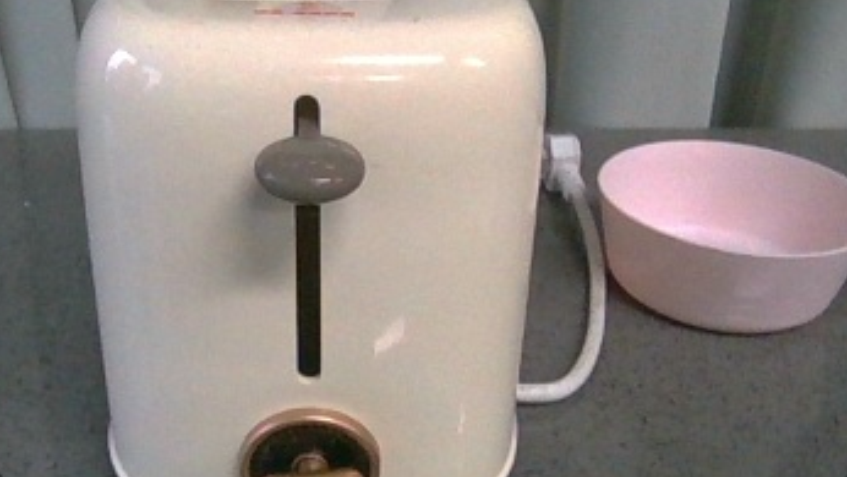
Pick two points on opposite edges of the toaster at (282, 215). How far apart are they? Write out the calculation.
Actual span ≈ 11.7 cm
Opposite edges: (86, 215), (534, 215)
Apparent span = 534 − 86 = 448 px
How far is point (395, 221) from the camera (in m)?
0.239
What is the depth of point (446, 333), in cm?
25.7
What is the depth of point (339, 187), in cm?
20.7
